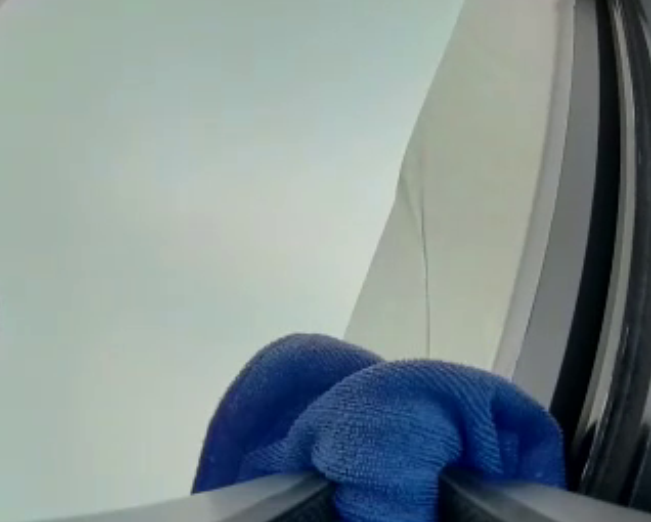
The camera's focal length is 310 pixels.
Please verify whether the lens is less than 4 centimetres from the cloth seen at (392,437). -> No.
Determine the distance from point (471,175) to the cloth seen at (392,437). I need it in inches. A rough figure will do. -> 6 inches.
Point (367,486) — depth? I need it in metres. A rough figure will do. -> 0.08 metres.
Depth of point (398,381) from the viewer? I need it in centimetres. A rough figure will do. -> 9 centimetres.
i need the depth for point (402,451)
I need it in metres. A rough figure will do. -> 0.08 metres.
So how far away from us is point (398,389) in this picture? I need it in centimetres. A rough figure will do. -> 9 centimetres.
